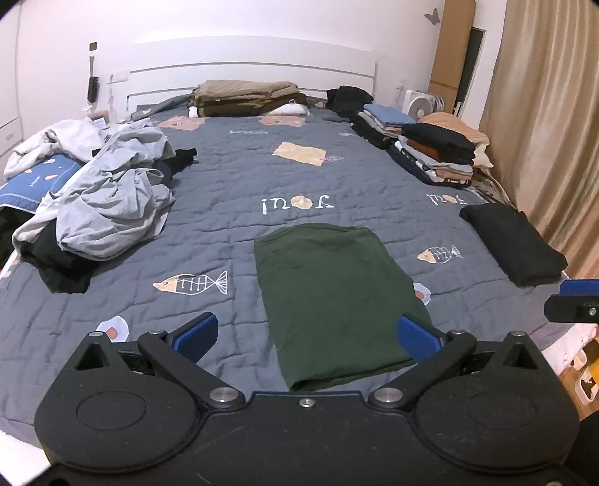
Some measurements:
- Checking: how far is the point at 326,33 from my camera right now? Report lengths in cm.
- Its depth is about 150.2cm.
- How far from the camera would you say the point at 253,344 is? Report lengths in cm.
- That's 38.6cm.
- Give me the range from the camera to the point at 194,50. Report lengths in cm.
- The point at 194,50 sits about 133.3cm away.
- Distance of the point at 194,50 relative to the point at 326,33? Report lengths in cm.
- approx 88.1cm
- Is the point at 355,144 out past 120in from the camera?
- no
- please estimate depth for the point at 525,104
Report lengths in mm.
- Estimated at 1113mm.
